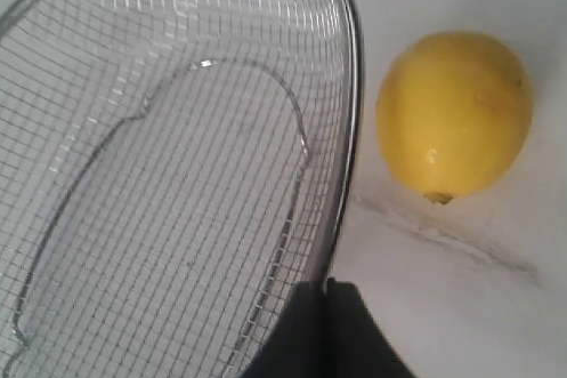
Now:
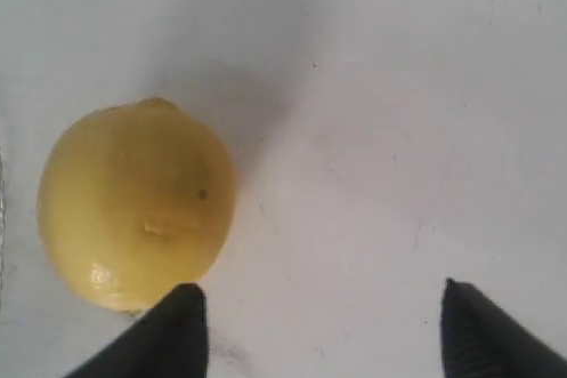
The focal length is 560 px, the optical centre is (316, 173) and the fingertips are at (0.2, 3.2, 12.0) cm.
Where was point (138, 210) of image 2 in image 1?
[473, 87]
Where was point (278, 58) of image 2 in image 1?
[550, 23]
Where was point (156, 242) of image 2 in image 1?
[485, 109]
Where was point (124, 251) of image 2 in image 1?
[460, 121]
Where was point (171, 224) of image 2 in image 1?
[496, 99]
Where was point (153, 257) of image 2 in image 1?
[481, 122]
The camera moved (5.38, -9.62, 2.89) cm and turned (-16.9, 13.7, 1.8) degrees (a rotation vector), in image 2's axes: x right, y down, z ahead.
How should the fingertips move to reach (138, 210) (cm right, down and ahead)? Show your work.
In image 1: (473, 87)
Lens distortion: small
Corrected for the turn = (473, 87) rotated by (16.9, -13.7, -1.8) degrees = (337, -92)
Parallax in y = -92 − 210 = -302 px
Pixels from centre = -92 − 173 = -265 px
Depth = (focal length × move down − pixels from centre × move ahead) / parallax = (560 × (-9.62) − (-265) × 2.89) / (-302) = (-5387.2 − (-765.85)) / (-302) = -4621.35 / (-302) = 15.3 cm
Right of the camera = (x − centre x) × depth / focal length = (138 − 316) × 15.3 / 560 = -4.9 cm
Down from the camera = (y − centre y) × depth / focal length = (210 − 173) × 15.3 / 560 = 1.0 cm
From the fingertips = (right, down, depth) − fingertips = (-4.9, 1.0, 15.3) − (0.2, 3.2, 12.0) = (-5.1, -2.2, 3.3) cm
If I closed now, would that point be between the fingertips? no
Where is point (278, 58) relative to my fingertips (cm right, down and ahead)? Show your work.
In image 1: (550, 23)
Lens distortion: small
Corrected for the turn = (550, 23) rotated by (16.9, -13.7, -1.8) degrees = (416, -163)
Parallax in y = -163 − 58 = -221 px
Pixels from centre = -163 − 173 = -336 px
Depth = (focal length × move down − pixels from centre × move ahead) / parallax = (560 × (-9.62) − (-336) × 2.89) / (-221) = (-5387.2 − (-971.04)) / (-221) = -4416.16 / (-221) = 20.0 cm
Right of the camera = (x − centre x) × depth / focal length = (278 − 316) × 20.0 / 560 = -1.4 cm
Down from the camera = (y − centre y) × depth / focal length = (58 − 173) × 20.0 / 560 = -4.1 cm
From the fingertips = (right, down, depth) − fingertips = (-1.4, -4.1, 20.0) − (0.2, 3.2, 12.0) = (-1.6, -7.3, 8.0) cm
If I closed now, would that point be between the fingertips? no
